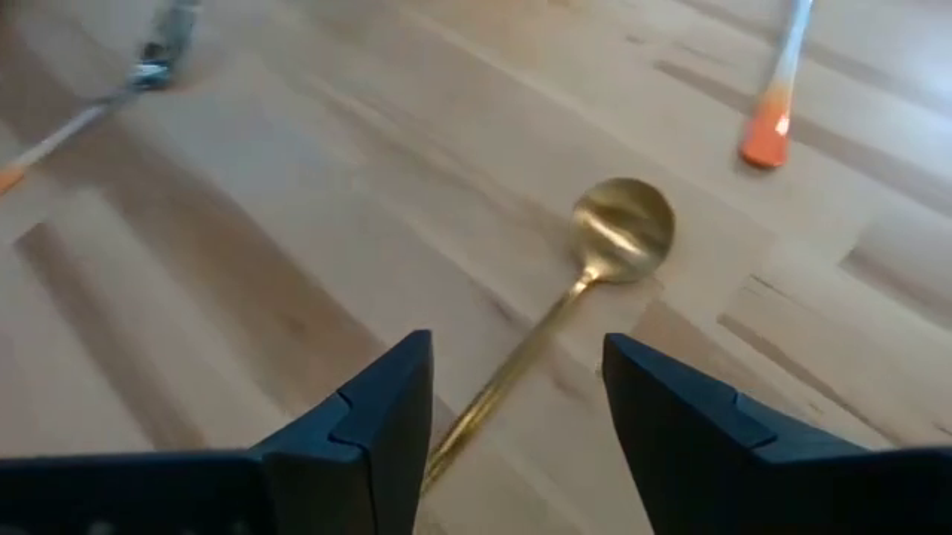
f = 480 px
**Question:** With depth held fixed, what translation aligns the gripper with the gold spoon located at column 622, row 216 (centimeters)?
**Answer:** right: 4.3, up: 0.8

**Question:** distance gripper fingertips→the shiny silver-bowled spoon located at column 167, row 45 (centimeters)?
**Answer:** 28.3

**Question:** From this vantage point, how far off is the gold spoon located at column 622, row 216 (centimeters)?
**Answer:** 18.9

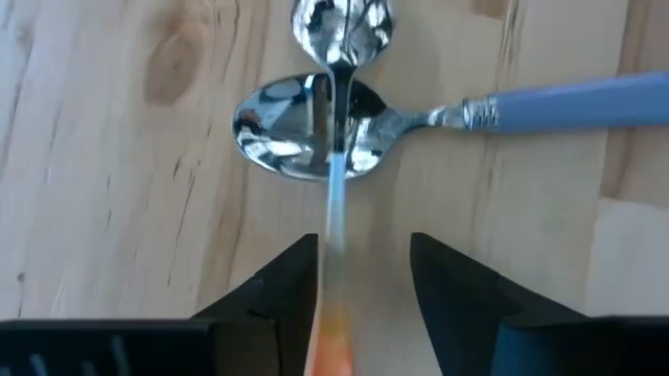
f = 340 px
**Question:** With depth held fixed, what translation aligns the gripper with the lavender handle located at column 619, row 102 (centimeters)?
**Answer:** right: 8.3, up: 4.5

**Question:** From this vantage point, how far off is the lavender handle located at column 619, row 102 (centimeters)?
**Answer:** 11.1

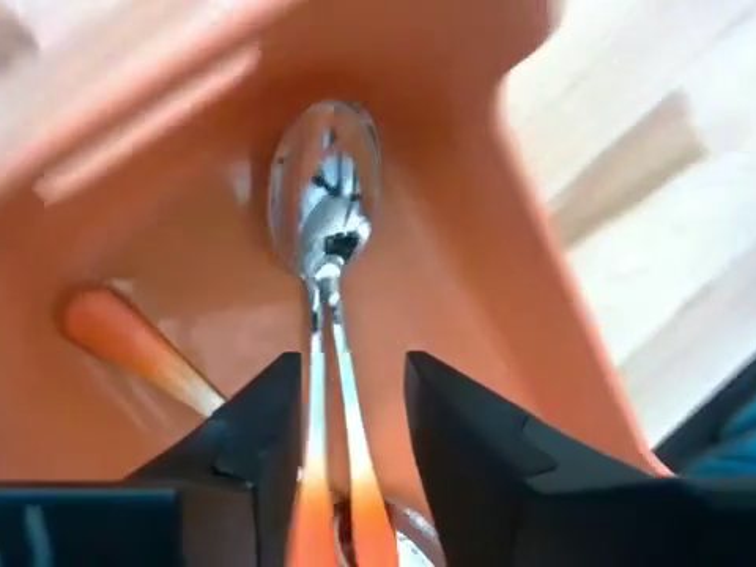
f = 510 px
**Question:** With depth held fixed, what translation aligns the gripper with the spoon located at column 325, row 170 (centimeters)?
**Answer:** left: 0.7, up: 3.8

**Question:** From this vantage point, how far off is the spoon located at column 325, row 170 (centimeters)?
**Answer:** 13.5

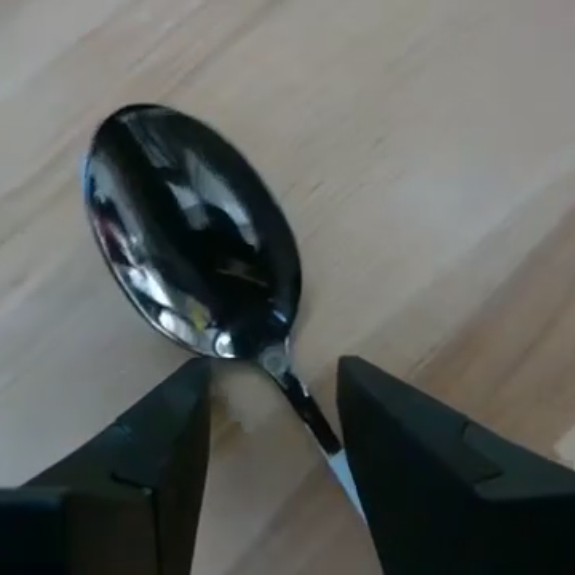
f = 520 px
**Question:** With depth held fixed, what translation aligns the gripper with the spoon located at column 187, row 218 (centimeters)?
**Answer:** left: 1.8, up: 3.6

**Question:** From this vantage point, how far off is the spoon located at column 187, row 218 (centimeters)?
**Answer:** 9.3

